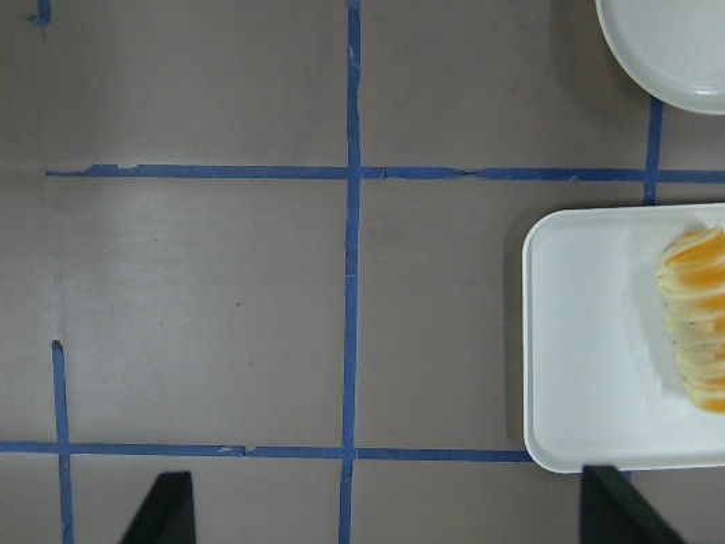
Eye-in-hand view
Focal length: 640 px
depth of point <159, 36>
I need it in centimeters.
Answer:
48.8 centimeters
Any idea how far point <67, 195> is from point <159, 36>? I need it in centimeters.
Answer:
14.8 centimeters
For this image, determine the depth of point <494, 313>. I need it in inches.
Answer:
21.0 inches
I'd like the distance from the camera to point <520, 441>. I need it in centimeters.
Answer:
55.3 centimeters
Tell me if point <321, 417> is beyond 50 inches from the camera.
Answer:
no
